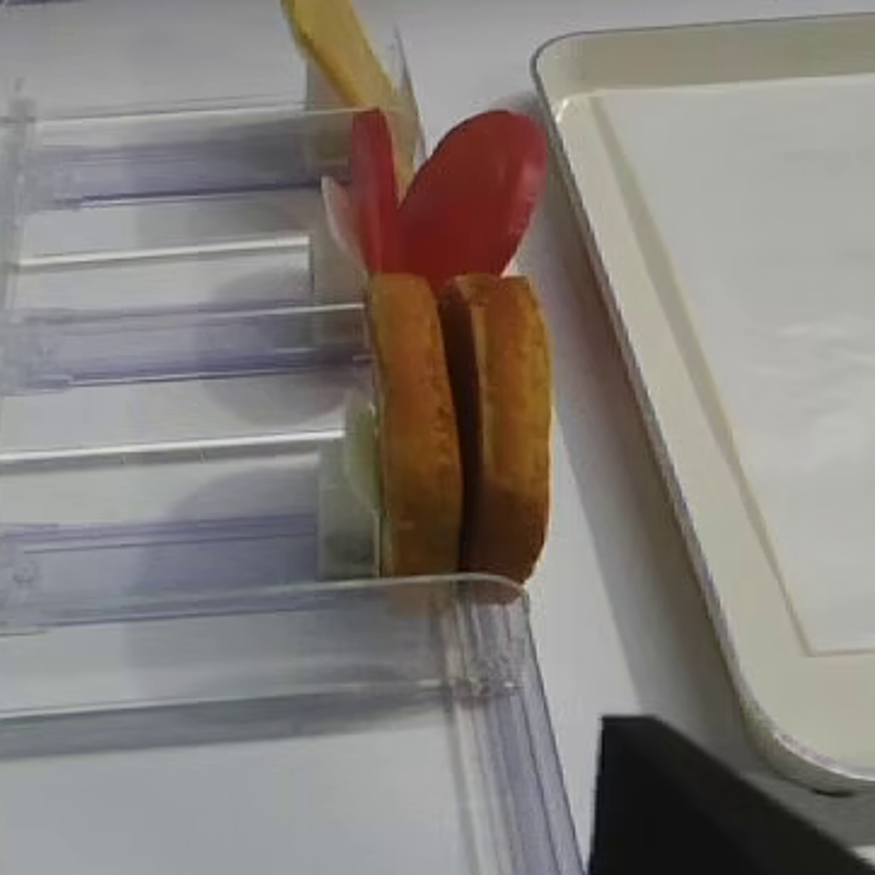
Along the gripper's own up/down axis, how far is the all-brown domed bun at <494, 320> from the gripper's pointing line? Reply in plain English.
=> Offset is 0.007 metres up.
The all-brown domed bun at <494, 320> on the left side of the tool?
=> No.
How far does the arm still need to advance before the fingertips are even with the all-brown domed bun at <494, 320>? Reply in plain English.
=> Still 0.206 metres.
